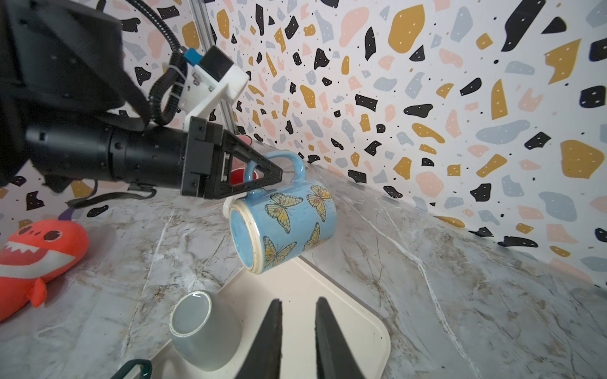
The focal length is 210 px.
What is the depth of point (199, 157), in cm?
18.2
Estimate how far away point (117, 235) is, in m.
0.505
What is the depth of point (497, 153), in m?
0.378
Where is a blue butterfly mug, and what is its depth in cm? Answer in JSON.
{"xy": [283, 221], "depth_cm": 22.2}
